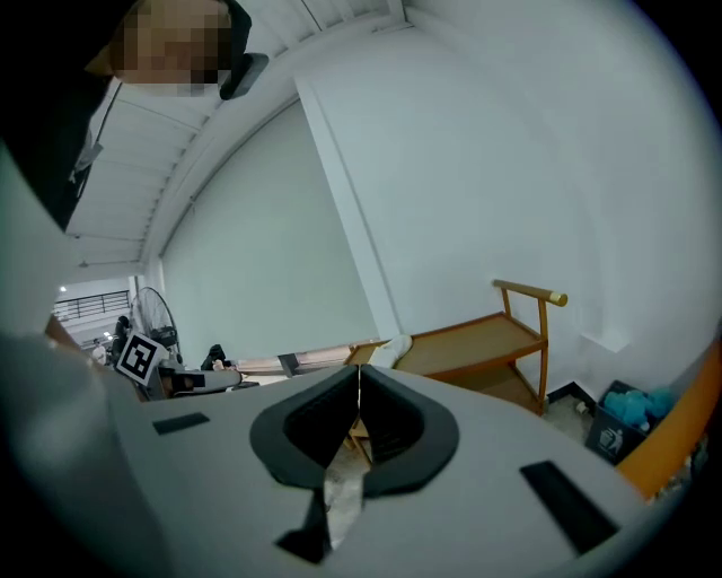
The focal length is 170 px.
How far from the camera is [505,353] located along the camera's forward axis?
1.085 ft

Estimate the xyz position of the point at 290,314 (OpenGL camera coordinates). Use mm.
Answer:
(-480, -191, -1089)

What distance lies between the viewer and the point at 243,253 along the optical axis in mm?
1179

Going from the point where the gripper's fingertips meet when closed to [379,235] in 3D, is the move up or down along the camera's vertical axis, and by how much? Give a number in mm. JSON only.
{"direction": "up", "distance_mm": 268}

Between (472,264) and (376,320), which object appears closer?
(472,264)

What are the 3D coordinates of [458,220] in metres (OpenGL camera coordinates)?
(0.384, 0.260, -0.603)

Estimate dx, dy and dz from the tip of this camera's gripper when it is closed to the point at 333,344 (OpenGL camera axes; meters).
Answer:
(-0.170, -0.311, -0.910)

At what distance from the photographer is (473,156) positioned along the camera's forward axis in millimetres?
537

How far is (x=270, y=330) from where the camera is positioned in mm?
1175

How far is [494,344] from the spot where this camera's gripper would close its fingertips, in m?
0.484

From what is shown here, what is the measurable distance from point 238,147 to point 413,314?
204.2cm

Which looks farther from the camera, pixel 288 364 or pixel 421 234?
pixel 288 364

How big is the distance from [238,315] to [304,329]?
72.8cm

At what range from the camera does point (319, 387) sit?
0.076 meters

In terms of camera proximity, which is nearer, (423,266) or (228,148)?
(423,266)

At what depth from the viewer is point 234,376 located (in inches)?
8.41

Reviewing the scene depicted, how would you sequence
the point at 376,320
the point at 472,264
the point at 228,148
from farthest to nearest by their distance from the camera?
the point at 228,148 → the point at 376,320 → the point at 472,264

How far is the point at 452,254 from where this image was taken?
0.629 metres

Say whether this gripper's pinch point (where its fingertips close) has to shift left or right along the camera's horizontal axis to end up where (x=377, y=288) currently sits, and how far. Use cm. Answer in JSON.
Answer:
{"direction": "right", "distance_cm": 7.2}

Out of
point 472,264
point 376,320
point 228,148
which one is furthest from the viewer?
point 228,148

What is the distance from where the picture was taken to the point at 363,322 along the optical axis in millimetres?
938

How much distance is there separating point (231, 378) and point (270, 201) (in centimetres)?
120.4

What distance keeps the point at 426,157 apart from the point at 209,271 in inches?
79.83

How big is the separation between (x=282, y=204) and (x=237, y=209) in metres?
0.533

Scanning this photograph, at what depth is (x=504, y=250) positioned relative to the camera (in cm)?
55.8

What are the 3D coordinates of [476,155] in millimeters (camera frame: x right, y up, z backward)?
(481, 550, -531)

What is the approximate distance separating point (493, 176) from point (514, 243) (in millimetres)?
287
